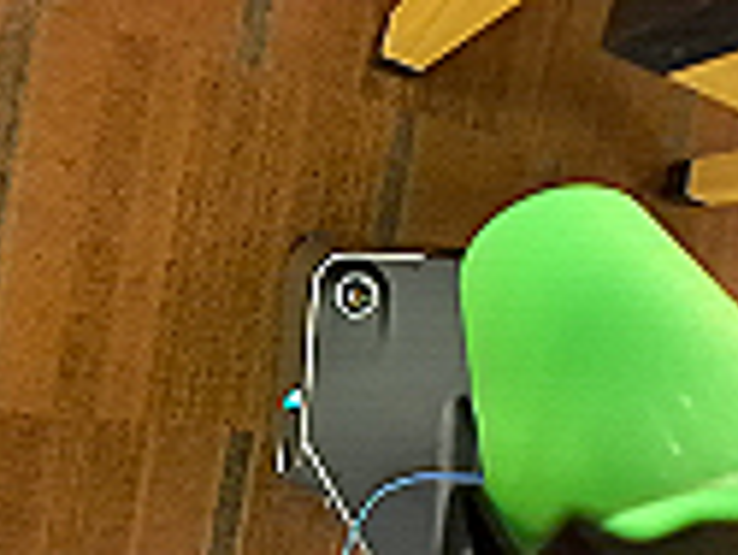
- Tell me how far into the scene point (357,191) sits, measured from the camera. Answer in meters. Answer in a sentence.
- The camera is separated from point (357,191) by 0.978 m.
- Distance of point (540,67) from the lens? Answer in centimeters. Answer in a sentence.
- Looking through the camera, point (540,67) is about 104.5 cm away.
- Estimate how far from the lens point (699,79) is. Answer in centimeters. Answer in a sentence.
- Point (699,79) lies at roughly 34.9 cm from the camera.
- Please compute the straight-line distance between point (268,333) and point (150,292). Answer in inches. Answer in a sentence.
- The direct distance between point (268,333) and point (150,292) works out to 8.1 in.
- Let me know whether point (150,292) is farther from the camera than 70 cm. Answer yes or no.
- Yes.
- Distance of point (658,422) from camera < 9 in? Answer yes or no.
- Yes.
